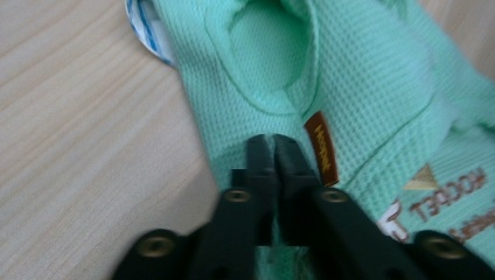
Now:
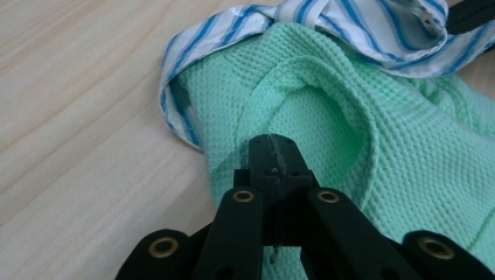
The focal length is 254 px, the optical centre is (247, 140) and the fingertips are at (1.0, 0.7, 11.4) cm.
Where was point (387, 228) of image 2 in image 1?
[297, 133]
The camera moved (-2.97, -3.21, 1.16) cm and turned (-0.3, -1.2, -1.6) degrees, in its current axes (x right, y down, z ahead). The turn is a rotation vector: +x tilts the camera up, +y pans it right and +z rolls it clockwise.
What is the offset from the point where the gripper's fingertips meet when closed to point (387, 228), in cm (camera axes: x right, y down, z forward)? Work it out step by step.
Same point in image 1: (297, 133)
Lens distortion: small
With the camera's turn undone = (297, 133) rotated by (0.3, 1.2, 1.6) degrees = (303, 133)
Shift in y = 133 − 228 = -95 px
Pixels from centre = 133 − 140 = -7 px
Depth = (focal length × move down − pixels from centre × move ahead) ÷ shift = (254 × (-3.21) − (-7) × 1.16) ÷ (-95) = (-815.34 − (-8.12)) ÷ (-95) = -807.22 ÷ (-95) = 8.5 cm
Right of the camera = (x − centre x) × depth ÷ focal length = (387 − 247) × 8.5 ÷ 254 = 4.7 cm
Down from the camera = (y − centre y) × depth ÷ focal length = (228 − 140) × 8.5 ÷ 254 = 2.9 cm
From the fingertips = (right, down, depth) − fingertips = (4.7, 2.9, 8.5) − (1.0, 0.7, 11.4) = (3.7, 2.2, -2.9) cm
Would the fingertips close on that exact spot? maybe
